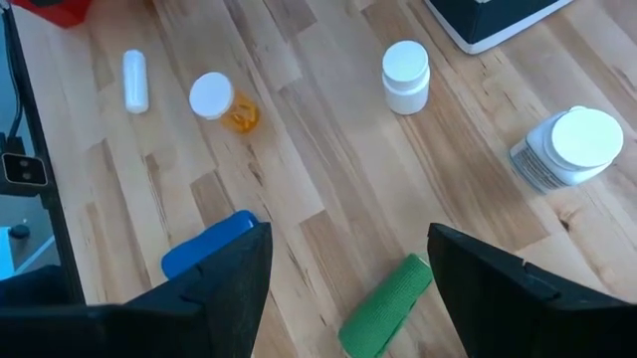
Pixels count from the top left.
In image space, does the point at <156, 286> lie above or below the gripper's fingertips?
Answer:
In the picture, the point at <156, 286> is below the gripper's fingertips.
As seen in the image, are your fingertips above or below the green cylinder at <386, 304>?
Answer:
In the image, the fingertips are above the green cylinder at <386, 304>.
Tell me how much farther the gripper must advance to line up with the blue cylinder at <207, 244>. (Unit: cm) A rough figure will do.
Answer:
About 19 cm along the axis.
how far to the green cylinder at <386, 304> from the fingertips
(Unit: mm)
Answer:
My estimate: 193 mm.
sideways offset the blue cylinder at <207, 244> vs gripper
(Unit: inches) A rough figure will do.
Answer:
Estimate: 5 in to the left.
